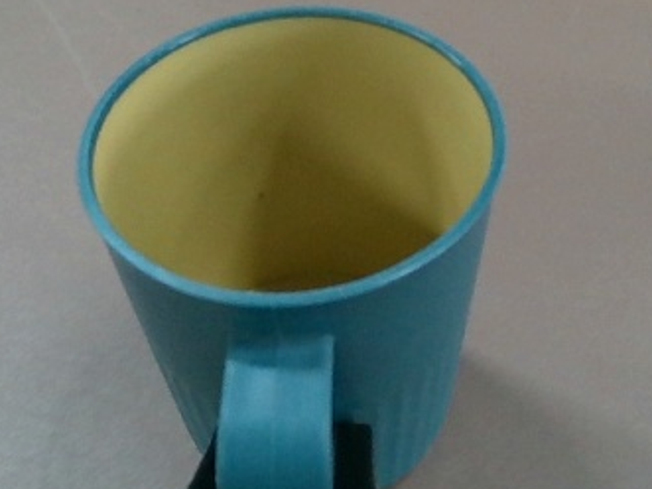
viewer distance to point column 459, row 6:
14.0 inches
range to point column 406, row 306:
5.0 inches
point column 570, row 178 distance to camera:
10.9 inches
